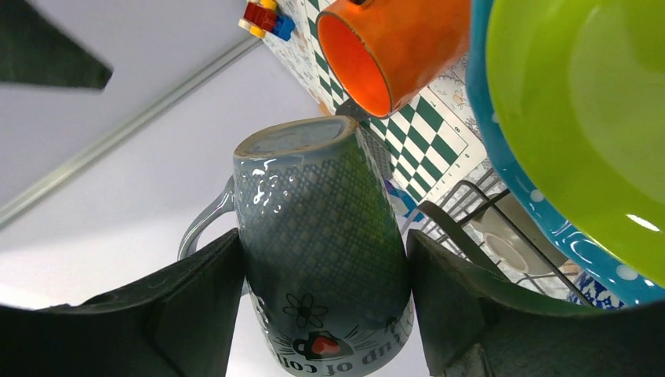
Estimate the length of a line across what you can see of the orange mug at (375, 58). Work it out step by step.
Real size ≈ 10.4 cm
Edge pixels: (325, 58), (458, 58)
Apparent size = 458 - 325 = 133 px
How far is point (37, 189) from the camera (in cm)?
75.3
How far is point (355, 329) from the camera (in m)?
0.11
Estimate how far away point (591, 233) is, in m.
0.15
